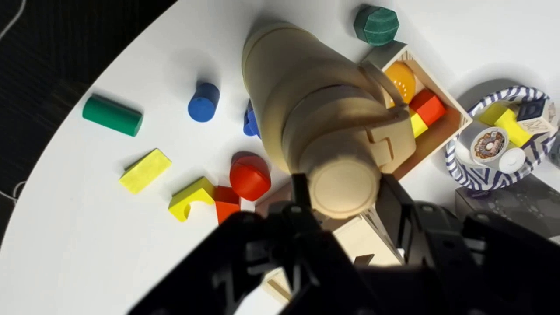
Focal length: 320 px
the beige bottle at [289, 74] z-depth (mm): 219
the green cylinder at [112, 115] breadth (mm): 33
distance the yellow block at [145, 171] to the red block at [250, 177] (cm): 15.1
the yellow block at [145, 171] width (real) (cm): 3.5
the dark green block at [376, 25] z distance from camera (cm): 34.8
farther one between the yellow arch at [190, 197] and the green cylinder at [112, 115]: yellow arch
